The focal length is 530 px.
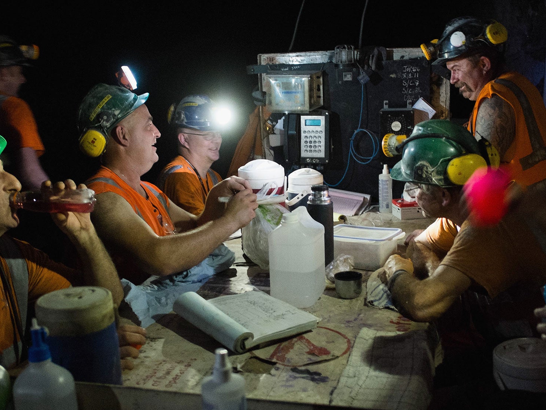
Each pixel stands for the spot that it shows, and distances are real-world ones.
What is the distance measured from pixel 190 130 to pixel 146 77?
232cm

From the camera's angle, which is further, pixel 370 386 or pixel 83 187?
pixel 83 187

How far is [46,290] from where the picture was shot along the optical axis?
94.7 inches

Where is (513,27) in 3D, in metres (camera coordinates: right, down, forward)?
(2.89, -2.13, 6.28)

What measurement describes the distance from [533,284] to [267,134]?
3396 millimetres

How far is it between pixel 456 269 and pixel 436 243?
85 cm

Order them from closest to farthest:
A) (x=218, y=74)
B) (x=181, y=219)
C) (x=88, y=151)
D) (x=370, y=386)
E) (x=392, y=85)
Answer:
1. (x=370, y=386)
2. (x=88, y=151)
3. (x=181, y=219)
4. (x=392, y=85)
5. (x=218, y=74)

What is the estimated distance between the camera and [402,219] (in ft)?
13.4

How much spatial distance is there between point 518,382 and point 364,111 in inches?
134

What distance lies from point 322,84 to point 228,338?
11.8 feet

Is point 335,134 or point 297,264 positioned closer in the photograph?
point 297,264

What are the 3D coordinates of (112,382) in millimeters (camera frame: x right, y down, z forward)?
(-460, 511, 1527)

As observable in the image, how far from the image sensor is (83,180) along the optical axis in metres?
5.98

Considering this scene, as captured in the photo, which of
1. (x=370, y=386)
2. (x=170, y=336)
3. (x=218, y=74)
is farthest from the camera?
(x=218, y=74)

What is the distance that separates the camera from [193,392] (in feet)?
4.33

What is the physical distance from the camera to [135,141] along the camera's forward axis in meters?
3.13

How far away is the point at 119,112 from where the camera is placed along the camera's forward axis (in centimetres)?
304

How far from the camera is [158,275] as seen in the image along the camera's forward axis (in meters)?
2.70

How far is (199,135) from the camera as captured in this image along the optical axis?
14.9 feet

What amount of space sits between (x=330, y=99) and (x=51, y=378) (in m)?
4.22

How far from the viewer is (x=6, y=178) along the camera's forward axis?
222 cm

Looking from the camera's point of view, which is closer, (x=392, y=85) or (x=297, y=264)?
(x=297, y=264)

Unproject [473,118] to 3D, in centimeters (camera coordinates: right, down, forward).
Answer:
(152, -65, 395)
